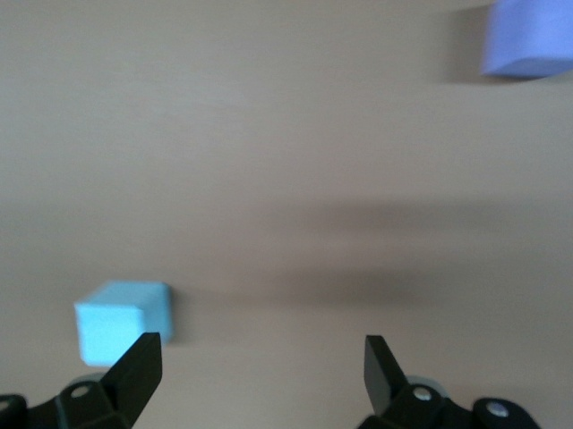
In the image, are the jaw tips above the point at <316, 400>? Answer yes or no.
Yes

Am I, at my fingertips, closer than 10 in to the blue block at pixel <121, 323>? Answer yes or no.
Yes

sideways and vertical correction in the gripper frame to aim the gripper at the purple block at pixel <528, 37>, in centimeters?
19.3 cm right; 18.3 cm up

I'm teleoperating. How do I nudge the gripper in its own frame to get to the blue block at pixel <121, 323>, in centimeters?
14.2 cm left; 5.6 cm down; 14.8 cm forward

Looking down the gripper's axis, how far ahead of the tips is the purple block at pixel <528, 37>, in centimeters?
About 11.5 cm

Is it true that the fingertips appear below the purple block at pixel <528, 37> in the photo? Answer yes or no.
Yes

